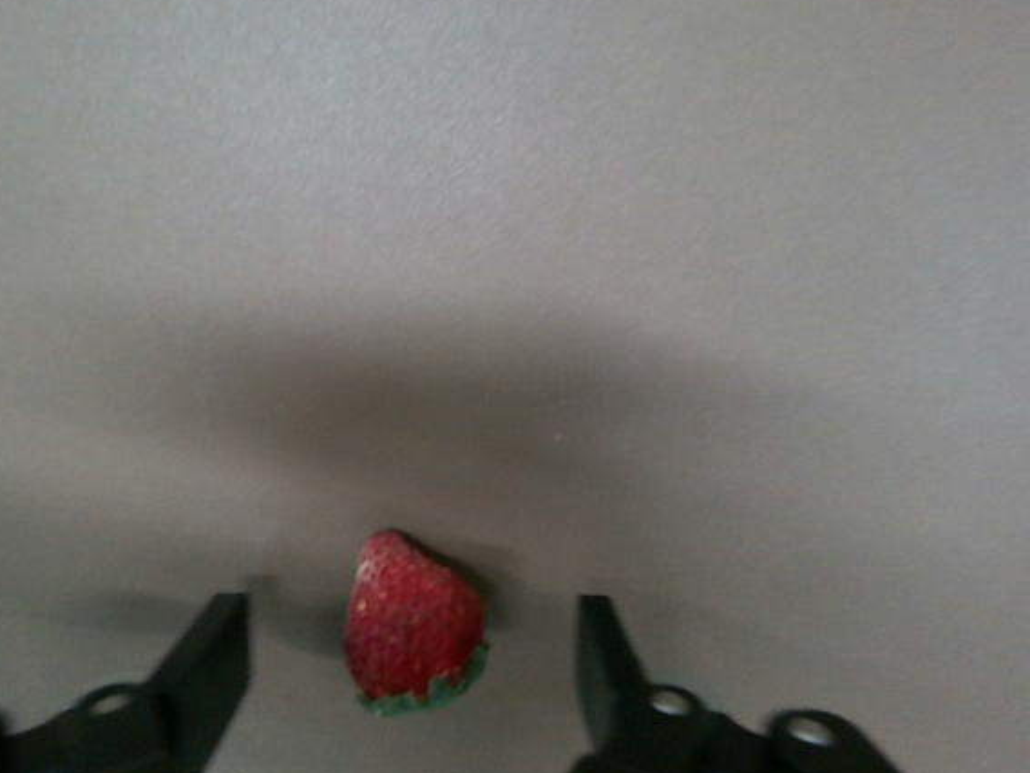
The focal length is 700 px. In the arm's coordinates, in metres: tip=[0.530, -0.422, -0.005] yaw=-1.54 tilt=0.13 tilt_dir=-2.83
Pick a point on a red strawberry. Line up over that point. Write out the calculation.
Red strawberry: pixel (417, 648)
Going straight down, the gripper lands at: (412, 622)
Gap right in the image ≈ 0.002 m
Gap up in the image ≈ 0.006 m (measured parallel to the ground, though from here the point appears below the landing spot)
Image right, in the arm's axes = (cos(yaw), sin(yaw)) = (cos(-1.54), sin(-1.54)) = (0.031, -1.000)
Image up, in the arm's axes = (-sin(yaw), cos(yaw)) = (1.000, 0.031)
Move = gap right × image right + gap up × image up = 0.002 × (0.031, -1.000) + 0.006 × (1.000, 0.031) = (0.006, -0.002) m
Goal = tip + move = (0.530, -0.422) + (0.006, -0.002) = (0.536, -0.424) m
Length of the move = √(0.006² + (-0.002)²) = 0.006 m
Lined up before the move (within 0.02 m)? 0.006 < 0.02, so yes
